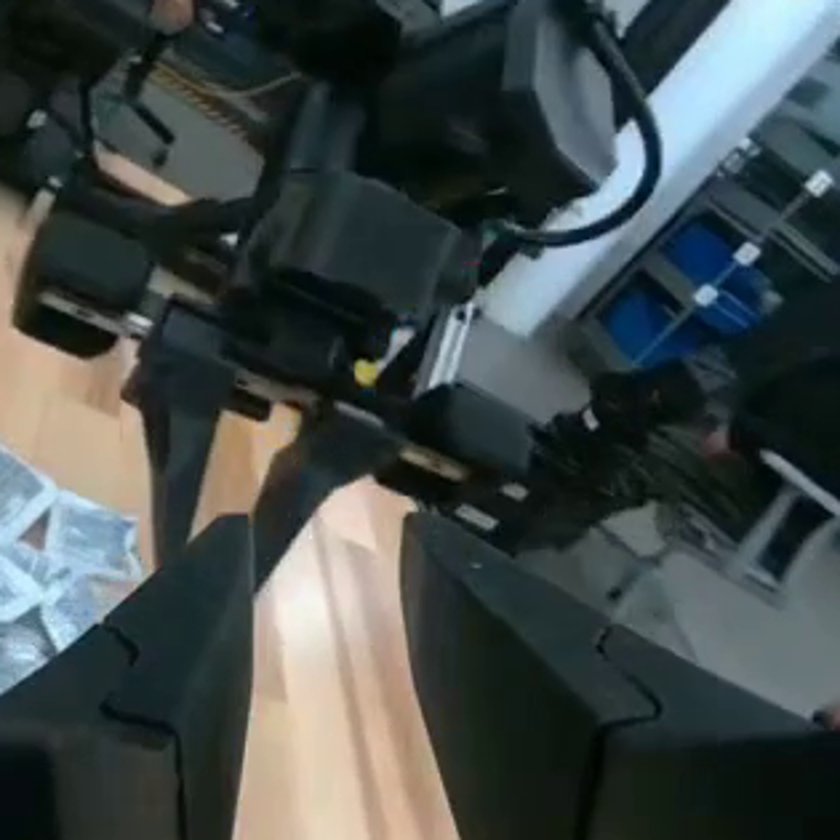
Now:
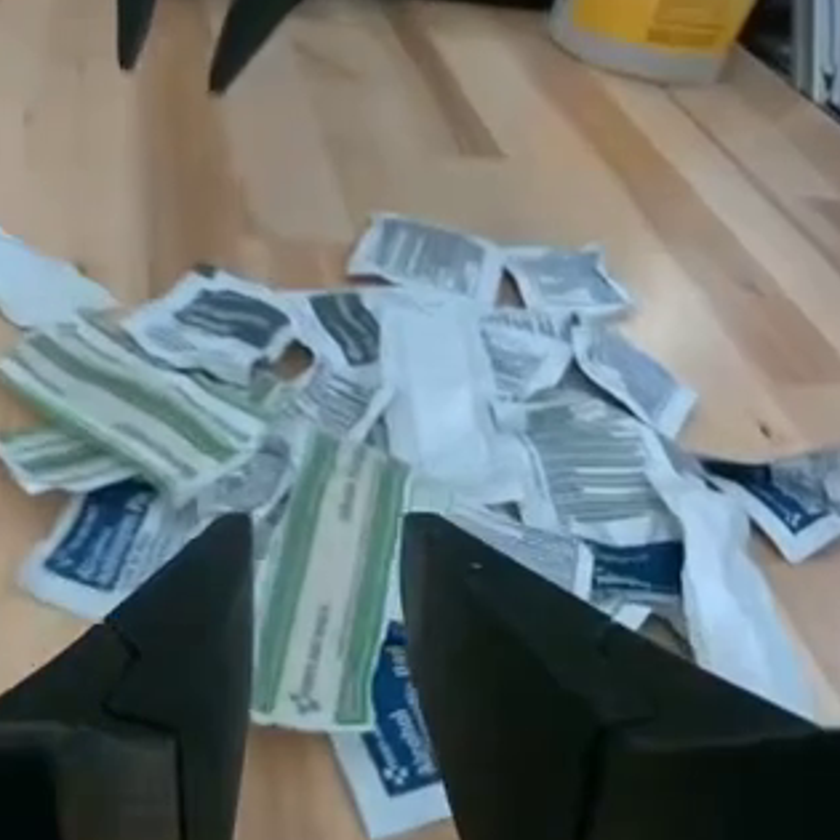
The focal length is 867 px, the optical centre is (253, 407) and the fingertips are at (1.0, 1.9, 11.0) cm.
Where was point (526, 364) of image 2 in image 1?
[0, 596]
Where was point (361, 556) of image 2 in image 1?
out of view
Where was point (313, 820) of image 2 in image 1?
out of view
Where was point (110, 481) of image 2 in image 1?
out of view
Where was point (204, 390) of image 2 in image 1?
out of view
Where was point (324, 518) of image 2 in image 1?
out of view
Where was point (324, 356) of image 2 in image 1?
out of view
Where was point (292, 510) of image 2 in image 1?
out of view
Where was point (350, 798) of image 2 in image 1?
out of view
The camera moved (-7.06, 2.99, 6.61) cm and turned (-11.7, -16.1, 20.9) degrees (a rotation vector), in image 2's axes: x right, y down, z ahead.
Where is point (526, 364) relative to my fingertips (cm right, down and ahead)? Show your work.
Match in image 1: (0, 596)
Lens distortion: small
Corrected for the turn = (0, 596) rotated by (11.7, 16.1, -20.9) degrees = (297, 446)
Disparity in x = 297 − 526 = -229 px
Pixels from centre = 297 − 253 = 44 px
Depth = (focal length × move right − pixels from centre × move ahead) / disparity = (867 × (-7.06) − 44 × 6.61) / (-229) = (-6121.02 − 290.84) / (-229) = -6411.86 / (-229) = 28.0 cm
Right of the camera = (x − centre x) × depth / focal length = (526 − 253) × 28.0 / 867 = 8.8 cm
Down from the camera = (y − centre y) × depth / focal length = (364 − 407) × 28.0 / 867 = -1.4 cm
Offset = (right, down, depth) − fingertips = (8.8, -1.4, 28.0) − (1.0, 1.9, 11.0) = (7.8, -3.3, 17.0) cm
Would closing now pinch that exact spot? no
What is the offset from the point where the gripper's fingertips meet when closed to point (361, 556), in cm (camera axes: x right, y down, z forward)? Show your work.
Match in image 1: out of view, so can't triangulate
Depth ≈ 21.3 cm
Right of the camera = (x − centre x) × depth / focal length = (361 − 253) × 21.3 / 867 = 2.7 cm
Down from the camera = (y − centre y) × depth / focal length = (556 − 407) × 21.3 / 867 = 3.7 cm
Offset = (right, down, depth) − fingertips = (2.7, 3.7, 21.3) − (1.0, 1.9, 11.0) = (1.7, 1.8, 10.3) cm
Would closing now pinch that exact spot? no
